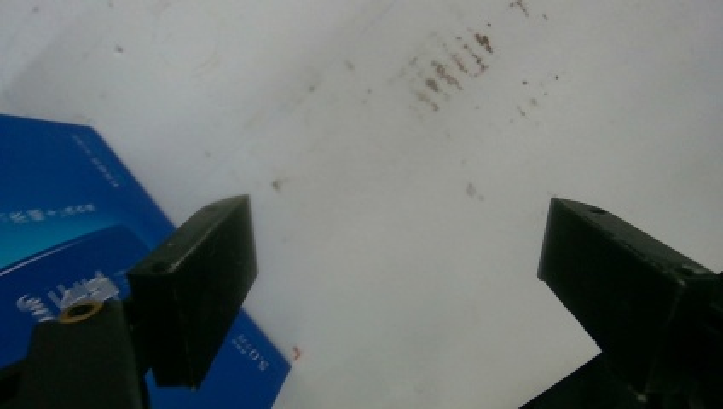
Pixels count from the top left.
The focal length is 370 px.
- 3D distance between the spot at column 375, row 196 and the white sheet located at column 410, row 171: 0.031 metres
- measured depth of the white sheet located at column 410, row 171: 0.271 metres
- closest to lens, the spot at column 375, row 196 or the blue box located at column 58, row 212: the blue box located at column 58, row 212
- the spot at column 613, row 322 distance from lens: 0.076 metres
- sensor-to-spot at column 464, row 377 distance: 0.288 metres
